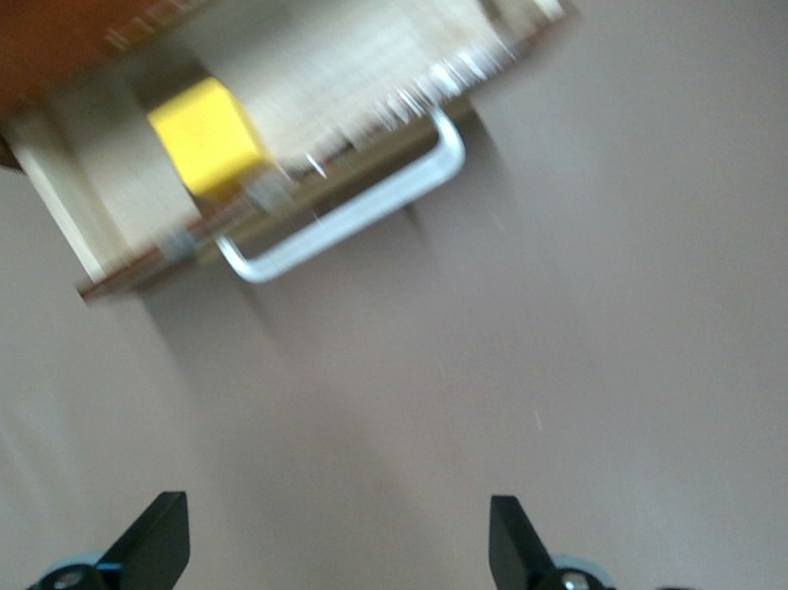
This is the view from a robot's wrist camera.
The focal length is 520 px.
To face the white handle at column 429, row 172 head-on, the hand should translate 43 millimeters right and 130 millimeters up.
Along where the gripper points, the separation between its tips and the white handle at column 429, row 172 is 155 millimeters.
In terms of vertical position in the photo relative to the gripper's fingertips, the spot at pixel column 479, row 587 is further down.
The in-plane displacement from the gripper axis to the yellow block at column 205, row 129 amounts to 90 millimeters left and 156 millimeters up.
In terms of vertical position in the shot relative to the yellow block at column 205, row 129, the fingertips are further down.
